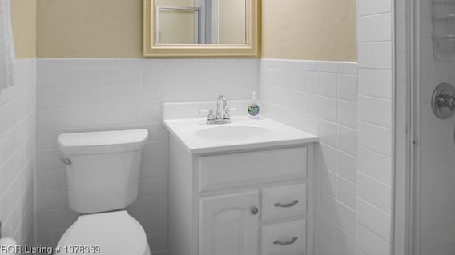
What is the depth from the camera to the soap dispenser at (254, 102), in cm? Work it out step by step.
Edges: (253, 91), (253, 116)
Physical size across the line of sight ≈ 15.9 cm
Size in the image = 116 - 91 = 25 px
Focal length ≈ 360 px
Distance from the camera = focal length × physical size / size in the image = 360 × 15.9 / 25 = 229.0 cm
